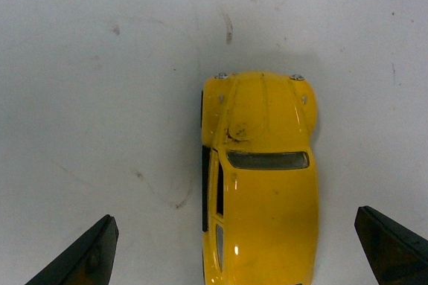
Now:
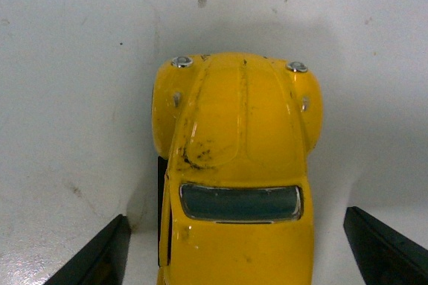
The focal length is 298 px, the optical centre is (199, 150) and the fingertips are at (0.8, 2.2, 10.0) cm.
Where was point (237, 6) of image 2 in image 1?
[252, 43]
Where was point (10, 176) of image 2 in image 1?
[91, 165]
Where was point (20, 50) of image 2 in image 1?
[105, 76]
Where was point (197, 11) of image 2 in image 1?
[226, 47]
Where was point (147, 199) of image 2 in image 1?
[192, 180]
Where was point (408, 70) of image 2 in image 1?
[374, 81]
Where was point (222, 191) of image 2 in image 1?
[254, 155]
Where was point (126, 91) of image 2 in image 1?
[177, 102]
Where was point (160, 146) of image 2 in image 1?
[207, 134]
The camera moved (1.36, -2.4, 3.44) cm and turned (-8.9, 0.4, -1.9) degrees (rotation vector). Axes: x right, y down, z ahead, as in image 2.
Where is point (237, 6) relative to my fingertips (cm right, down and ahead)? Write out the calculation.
In image 1: (252, 43)
Lens distortion: small
Without the rotation = (252, 43) rotated by (8.9, -0.4, 1.9) degrees = (258, -11)
Disparity in x = 258 - 237 = 21 px
Pixels from centre = 258 - 199 = 59 px
Depth = (focal length · move right - pixels from centre · move ahead) / disparity = (298 · 1.36 - 59 · 3.44) / 21 = (405.28 - 202.96) / 21 = 202.32 / 21 = 9.6 cm
Right of the camera = (x - centre x) · depth / focal length = (237 - 199) · 9.6 / 298 = 1.2 cm
Down from the camera = (y - centre y) · depth / focal length = (6 - 150) · 9.6 / 298 = -4.6 cm
Offset = (right, down, depth) - fingertips = (1.2, -4.6, 9.6) - (0.8, 2.2, 10.0) = (0.4, -6.8, -0.4) cm
Between the fingers? no
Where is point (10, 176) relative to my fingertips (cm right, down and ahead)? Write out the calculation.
In image 1: (91, 165)
Lens distortion: small
Without the rotation = (91, 165) rotated by (8.9, -0.4, 1.9) degrees = (88, 115)
Disparity in x = 88 - 10 = 78 px
Pixels from centre = 88 - 199 = -111 px
Depth = (focal length · move right - pixels from centre · move ahead) / disparity = (298 · 1.36 - (-111) · 3.44) / 78 = (405.28 - (-381.84)) / 78 = 787.12 / 78 = 10.1 cm
Right of the camera = (x - centre x) · depth / focal length = (10 - 199) · 10.1 / 298 = -6.4 cm
Down from the camera = (y - centre y) · depth / focal length = (176 - 150) · 10.1 / 298 = 0.9 cm
Offset = (right, down, depth) - fingertips = (-6.4, 0.9, 10.1) - (0.8, 2.2, 10.0) = (-7.2, -1.3, 0.1) cm
Between the fingers? no
